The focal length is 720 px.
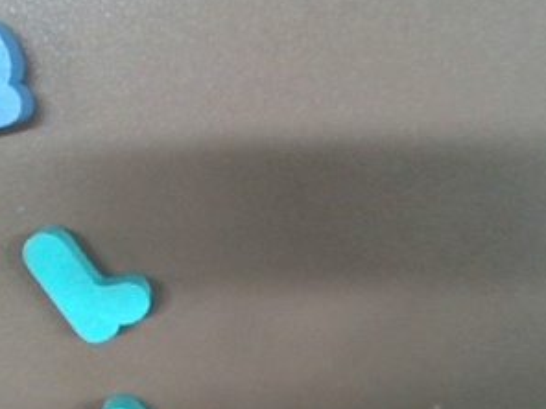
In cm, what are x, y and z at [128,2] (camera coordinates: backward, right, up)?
(-13.8, -2.8, 3.9)

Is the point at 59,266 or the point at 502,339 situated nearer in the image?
the point at 59,266

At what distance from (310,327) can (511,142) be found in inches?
2.21

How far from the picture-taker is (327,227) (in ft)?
0.491

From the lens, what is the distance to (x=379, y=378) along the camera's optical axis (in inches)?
6.16

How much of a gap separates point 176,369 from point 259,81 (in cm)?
6.3

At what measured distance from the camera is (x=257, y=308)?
0.151 metres

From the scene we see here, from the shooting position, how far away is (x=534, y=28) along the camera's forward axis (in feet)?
0.483

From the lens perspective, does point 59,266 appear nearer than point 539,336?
Yes

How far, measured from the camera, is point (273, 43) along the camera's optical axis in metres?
0.143

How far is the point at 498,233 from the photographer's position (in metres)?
0.154

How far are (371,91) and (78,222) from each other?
0.214 feet

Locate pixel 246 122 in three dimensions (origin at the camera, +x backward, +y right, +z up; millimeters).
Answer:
(-144, -6, 16)

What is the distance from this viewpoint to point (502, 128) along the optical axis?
150 mm

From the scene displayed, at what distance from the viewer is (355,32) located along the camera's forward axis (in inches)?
5.66

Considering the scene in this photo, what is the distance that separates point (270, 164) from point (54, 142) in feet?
0.144

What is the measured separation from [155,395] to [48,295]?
0.033 meters

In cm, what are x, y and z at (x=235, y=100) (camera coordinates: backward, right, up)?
(-14.4, -0.8, 2.1)

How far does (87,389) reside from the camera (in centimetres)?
15.0

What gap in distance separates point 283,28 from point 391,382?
79 mm
